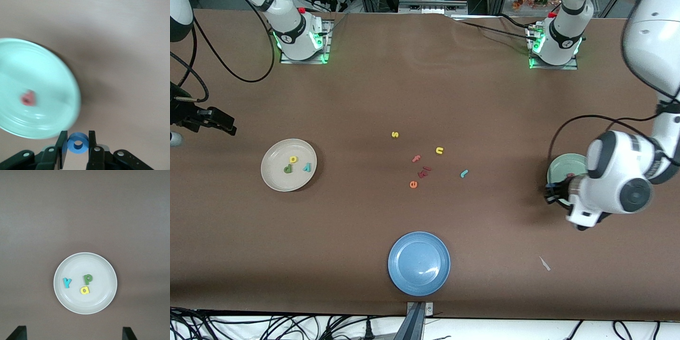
| in-hand camera vertical offset from the tool axis to the beige plate located at (x=99, y=270) (inches) | up by 0.9 |
| lateral gap from the fingertips to the beige plate located at (x=99, y=270) (inches) | right by 2.1 |
| the beige plate located at (x=99, y=270) forward offset from the fingertips along the gripper's axis (inches) | 14.0 |
